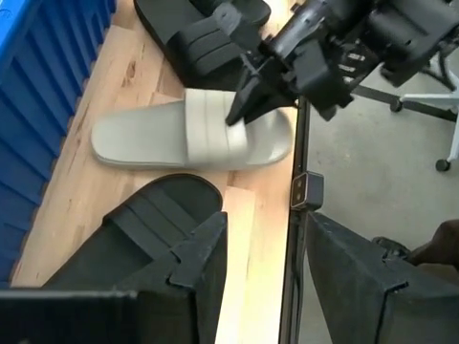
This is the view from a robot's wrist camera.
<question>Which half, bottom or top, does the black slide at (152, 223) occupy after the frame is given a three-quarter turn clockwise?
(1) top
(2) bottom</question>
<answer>(2) bottom</answer>
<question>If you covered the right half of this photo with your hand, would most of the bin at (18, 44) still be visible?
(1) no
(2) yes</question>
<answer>(2) yes</answer>
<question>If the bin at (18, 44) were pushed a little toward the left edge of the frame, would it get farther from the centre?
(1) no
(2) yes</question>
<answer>(2) yes</answer>
